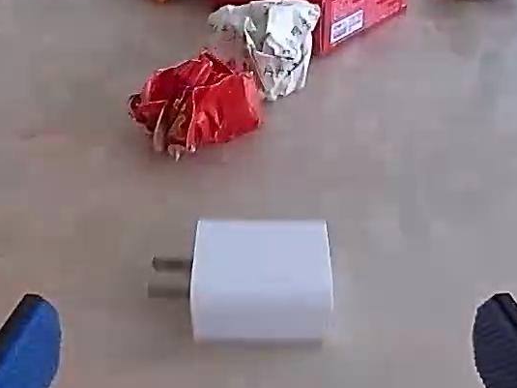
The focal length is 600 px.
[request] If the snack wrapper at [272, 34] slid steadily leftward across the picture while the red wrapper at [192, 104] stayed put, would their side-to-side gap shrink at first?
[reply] yes
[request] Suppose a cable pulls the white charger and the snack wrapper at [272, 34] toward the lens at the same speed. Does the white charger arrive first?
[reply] yes
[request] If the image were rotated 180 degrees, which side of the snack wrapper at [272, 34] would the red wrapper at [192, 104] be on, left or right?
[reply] right
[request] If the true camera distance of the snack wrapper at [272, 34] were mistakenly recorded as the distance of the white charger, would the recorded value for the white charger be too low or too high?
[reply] too high
